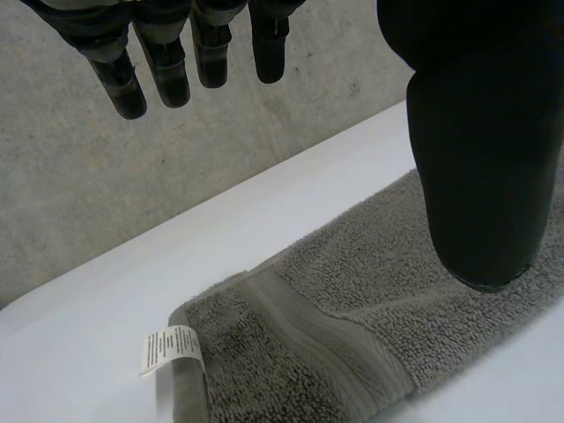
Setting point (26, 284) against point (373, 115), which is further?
point (373, 115)

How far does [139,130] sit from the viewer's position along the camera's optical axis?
1.941 feet

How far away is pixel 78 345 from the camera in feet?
1.180

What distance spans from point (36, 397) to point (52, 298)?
9.75 inches

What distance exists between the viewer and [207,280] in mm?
377

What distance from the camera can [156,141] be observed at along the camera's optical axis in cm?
60.5

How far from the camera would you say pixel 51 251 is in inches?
23.16

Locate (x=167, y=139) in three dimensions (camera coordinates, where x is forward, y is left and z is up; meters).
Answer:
(0.611, 0.204, 0.133)

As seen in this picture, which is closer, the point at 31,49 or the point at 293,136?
the point at 31,49

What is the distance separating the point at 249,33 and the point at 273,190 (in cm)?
30.0

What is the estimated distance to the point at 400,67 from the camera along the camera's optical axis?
762mm

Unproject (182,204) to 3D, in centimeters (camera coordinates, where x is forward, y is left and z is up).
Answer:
(64.6, 18.7, 2.0)

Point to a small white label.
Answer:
(172, 349)

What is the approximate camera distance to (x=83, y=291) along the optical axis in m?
0.492

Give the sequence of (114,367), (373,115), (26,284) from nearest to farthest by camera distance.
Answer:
(114,367)
(26,284)
(373,115)

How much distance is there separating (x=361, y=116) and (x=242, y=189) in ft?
1.041

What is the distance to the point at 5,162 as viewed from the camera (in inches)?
21.37

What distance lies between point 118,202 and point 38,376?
0.329 meters
